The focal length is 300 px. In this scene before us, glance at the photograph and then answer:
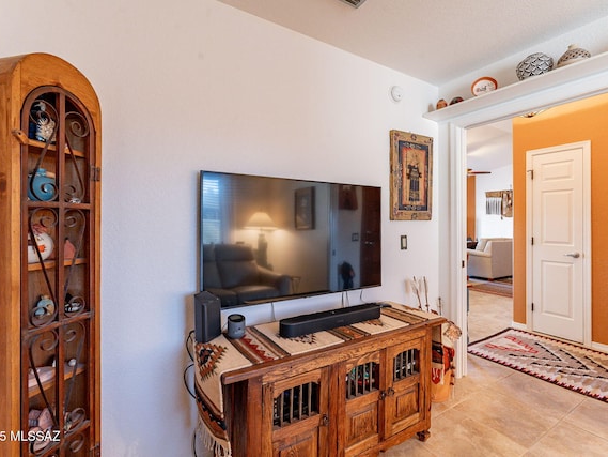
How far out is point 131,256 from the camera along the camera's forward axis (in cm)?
142

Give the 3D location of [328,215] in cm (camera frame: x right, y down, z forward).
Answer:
(15, -8, 179)

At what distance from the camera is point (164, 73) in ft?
4.89

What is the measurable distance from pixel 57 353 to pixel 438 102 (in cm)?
288

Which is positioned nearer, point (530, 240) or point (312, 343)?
point (312, 343)

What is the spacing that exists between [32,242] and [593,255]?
435cm

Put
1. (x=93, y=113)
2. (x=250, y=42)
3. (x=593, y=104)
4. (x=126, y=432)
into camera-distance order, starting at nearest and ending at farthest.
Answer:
1. (x=93, y=113)
2. (x=126, y=432)
3. (x=250, y=42)
4. (x=593, y=104)

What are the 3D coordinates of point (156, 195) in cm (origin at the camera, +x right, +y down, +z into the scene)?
(-71, -16, 147)

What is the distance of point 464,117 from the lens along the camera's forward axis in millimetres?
2375

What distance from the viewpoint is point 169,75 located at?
150 cm

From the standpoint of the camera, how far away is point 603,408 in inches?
80.6

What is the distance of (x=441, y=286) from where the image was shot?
8.47ft

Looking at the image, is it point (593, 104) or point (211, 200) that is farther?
point (593, 104)

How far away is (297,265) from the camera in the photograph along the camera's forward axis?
1.69 meters

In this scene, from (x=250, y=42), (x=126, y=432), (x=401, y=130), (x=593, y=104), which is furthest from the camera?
(x=593, y=104)

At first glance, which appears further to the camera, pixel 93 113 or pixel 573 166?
pixel 573 166

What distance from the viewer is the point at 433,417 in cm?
200

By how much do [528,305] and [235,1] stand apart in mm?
4124

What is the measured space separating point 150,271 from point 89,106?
737 mm

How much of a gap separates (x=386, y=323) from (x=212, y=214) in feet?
3.61

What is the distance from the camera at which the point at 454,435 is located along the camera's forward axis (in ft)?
6.01

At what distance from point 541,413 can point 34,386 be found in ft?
9.16

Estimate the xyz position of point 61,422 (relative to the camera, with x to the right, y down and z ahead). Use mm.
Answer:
(-850, 679, 1069)
